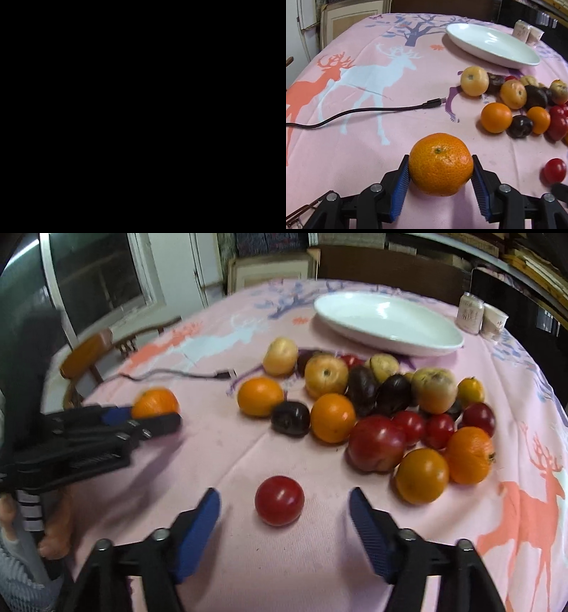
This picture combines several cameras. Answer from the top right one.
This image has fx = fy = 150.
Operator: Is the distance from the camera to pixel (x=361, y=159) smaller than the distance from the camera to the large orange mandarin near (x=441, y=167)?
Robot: no
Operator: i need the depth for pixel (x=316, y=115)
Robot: 16.4 cm
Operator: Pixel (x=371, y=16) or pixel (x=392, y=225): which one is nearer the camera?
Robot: pixel (x=392, y=225)
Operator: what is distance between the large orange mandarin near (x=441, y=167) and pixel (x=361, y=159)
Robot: 8.7 cm
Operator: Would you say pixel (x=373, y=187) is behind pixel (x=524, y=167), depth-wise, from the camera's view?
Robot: no
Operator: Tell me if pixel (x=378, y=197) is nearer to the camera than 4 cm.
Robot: no
